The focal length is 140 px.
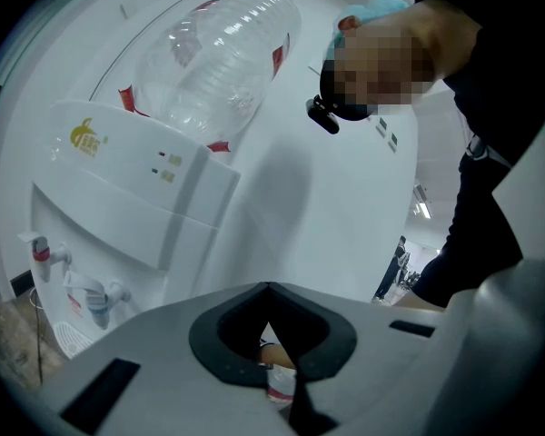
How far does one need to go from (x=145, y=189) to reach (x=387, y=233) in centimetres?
90.1

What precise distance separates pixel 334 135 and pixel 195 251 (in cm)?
55.6

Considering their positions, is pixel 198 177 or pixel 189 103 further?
pixel 189 103

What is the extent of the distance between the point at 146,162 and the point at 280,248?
1.332 ft

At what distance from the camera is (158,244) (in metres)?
0.08

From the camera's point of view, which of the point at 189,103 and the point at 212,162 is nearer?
the point at 212,162

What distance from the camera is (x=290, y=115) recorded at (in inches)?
14.99

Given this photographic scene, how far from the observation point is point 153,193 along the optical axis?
0.08m

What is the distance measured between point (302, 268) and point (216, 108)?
0.55 meters

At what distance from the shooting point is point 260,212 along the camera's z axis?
0.40 metres

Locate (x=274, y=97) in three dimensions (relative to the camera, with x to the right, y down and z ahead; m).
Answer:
(0.010, -0.387, 0.357)

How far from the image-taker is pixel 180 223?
0.09 m

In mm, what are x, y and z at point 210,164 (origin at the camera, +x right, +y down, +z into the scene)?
(-43, -37, 87)

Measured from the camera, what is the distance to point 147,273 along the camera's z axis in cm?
8.6

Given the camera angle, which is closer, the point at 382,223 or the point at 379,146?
the point at 379,146

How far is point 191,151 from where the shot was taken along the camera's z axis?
0.08 m

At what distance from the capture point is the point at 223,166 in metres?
0.09

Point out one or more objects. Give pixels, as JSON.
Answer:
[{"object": "dispenser", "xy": [133, 196]}]
